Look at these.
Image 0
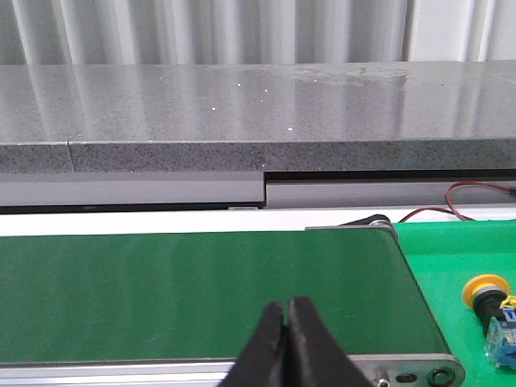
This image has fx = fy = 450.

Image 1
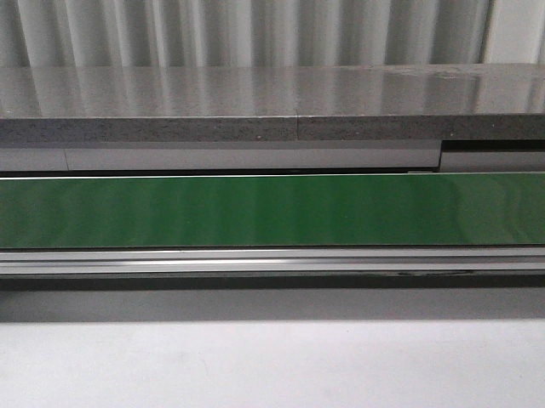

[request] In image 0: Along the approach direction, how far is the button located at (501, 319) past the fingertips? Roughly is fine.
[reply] ~20 centimetres
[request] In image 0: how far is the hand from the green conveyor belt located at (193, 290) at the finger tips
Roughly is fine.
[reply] ~22 centimetres
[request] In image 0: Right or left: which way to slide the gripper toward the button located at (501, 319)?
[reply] right
